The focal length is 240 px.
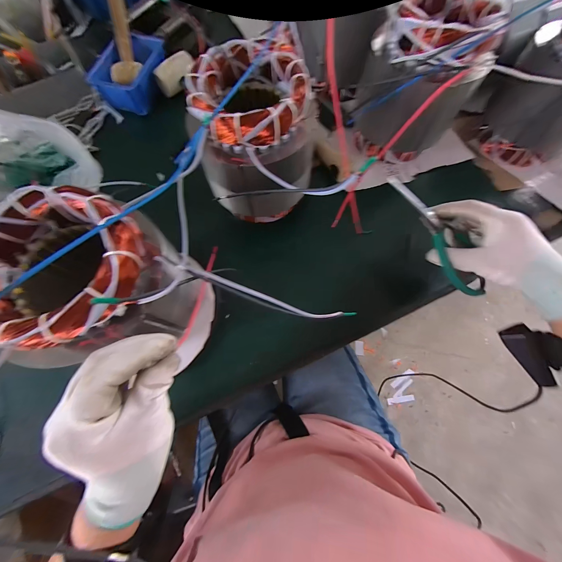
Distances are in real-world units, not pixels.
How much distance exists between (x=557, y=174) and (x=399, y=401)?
0.901m

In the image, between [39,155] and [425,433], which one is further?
[425,433]

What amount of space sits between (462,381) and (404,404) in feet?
0.926

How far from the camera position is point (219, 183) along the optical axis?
1.071 feet

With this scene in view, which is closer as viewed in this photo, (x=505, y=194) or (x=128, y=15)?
(x=505, y=194)

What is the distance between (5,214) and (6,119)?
21.5cm

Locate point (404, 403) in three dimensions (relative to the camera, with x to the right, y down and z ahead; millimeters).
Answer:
(511, 508, 1006)

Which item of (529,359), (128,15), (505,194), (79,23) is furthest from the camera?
(79,23)

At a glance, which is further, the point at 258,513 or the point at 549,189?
the point at 549,189

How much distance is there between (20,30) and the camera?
407mm

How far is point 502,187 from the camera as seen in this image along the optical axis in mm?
424

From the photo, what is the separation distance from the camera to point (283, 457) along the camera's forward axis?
32.7cm

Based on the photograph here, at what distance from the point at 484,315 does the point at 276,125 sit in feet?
4.199

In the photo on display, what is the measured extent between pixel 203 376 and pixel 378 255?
31.1 centimetres

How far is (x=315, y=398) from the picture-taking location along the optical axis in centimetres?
49.6

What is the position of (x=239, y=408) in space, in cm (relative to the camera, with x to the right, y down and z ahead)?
(-8.4, 25.5, 48.6)

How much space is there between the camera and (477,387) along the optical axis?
1.014 metres

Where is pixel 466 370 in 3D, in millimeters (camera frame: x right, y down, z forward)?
(813, 394, 1064)

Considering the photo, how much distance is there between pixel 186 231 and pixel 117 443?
0.180m

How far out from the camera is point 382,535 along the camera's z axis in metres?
0.183

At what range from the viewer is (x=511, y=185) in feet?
1.397

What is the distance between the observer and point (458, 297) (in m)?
1.128

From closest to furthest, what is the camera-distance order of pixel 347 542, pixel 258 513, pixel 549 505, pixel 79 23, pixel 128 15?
pixel 347 542, pixel 258 513, pixel 128 15, pixel 79 23, pixel 549 505
